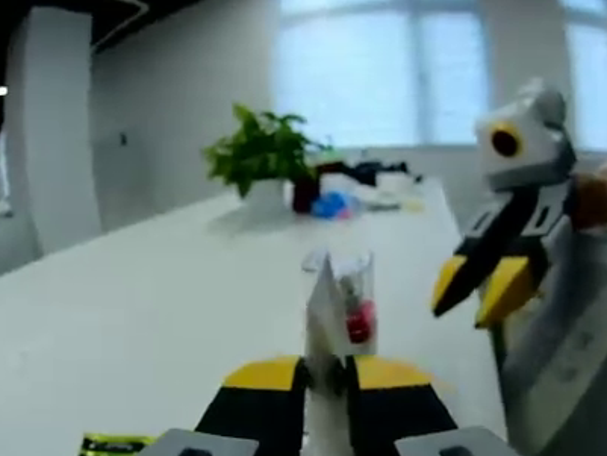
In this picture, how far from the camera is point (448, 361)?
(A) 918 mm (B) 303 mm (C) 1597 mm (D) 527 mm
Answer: B
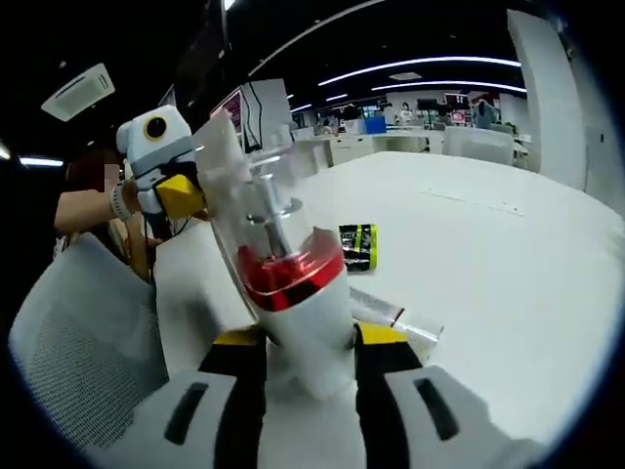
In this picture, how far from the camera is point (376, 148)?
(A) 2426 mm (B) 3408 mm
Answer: A
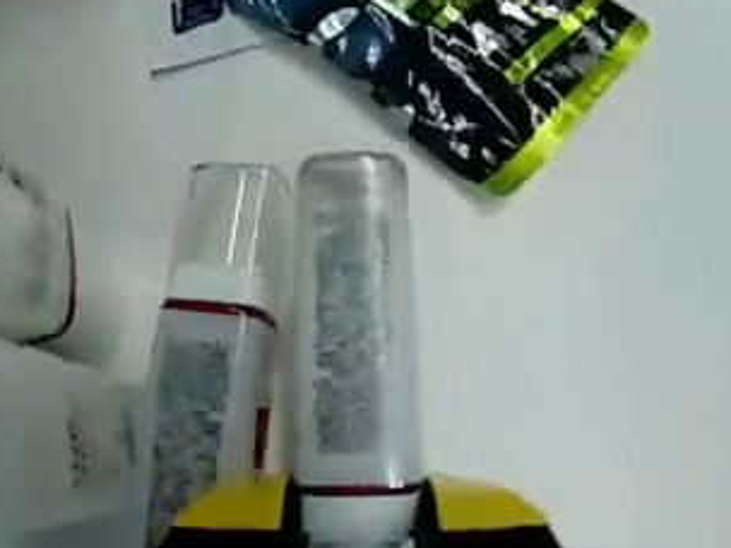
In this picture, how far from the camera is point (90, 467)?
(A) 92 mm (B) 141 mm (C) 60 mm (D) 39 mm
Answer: A
